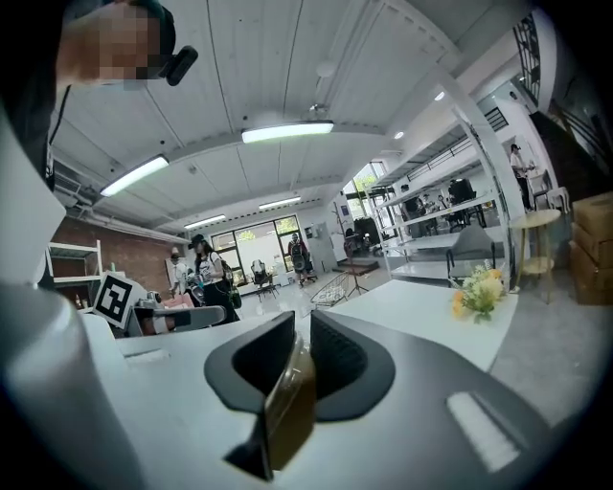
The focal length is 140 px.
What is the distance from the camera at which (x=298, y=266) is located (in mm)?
4240

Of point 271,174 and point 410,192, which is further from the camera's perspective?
point 271,174

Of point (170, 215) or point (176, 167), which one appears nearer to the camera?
point (176, 167)

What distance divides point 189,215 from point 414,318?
4.715 metres

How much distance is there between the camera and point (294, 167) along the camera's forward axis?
3.099 meters

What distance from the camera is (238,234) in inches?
188.54

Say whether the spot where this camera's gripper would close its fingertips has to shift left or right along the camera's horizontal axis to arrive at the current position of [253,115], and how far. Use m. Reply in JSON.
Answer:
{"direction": "left", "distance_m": 0.670}

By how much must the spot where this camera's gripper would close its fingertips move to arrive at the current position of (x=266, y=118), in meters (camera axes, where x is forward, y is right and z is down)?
(1.508, -0.516, -1.770)

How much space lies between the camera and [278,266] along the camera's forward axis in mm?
4686

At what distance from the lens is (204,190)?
9.301 feet

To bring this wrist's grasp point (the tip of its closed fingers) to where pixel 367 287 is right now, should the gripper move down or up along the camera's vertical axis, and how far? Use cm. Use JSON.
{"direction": "down", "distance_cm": 84.9}

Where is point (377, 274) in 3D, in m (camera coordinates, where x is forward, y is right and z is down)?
(3.123, 1.701, 0.745)

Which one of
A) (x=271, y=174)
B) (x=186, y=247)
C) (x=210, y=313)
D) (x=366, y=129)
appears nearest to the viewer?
(x=210, y=313)

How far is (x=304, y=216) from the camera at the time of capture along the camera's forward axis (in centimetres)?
509.2

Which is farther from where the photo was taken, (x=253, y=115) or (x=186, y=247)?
(x=186, y=247)

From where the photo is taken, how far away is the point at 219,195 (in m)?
3.287

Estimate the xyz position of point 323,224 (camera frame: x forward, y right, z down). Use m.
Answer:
(5.136, 0.666, -0.638)

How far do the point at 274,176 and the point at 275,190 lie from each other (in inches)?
21.02

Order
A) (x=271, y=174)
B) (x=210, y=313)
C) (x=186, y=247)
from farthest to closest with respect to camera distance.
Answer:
(x=186, y=247)
(x=271, y=174)
(x=210, y=313)

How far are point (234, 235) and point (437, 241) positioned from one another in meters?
5.382

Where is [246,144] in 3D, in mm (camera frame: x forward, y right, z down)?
(2026, -948, -1593)

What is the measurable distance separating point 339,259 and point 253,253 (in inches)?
119.26

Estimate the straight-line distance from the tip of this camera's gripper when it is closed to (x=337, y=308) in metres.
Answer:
0.661

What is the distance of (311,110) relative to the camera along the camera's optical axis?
1.347 meters

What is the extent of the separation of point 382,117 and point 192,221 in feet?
17.978

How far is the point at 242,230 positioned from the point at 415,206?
5085mm

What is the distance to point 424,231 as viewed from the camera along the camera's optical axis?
2612 millimetres
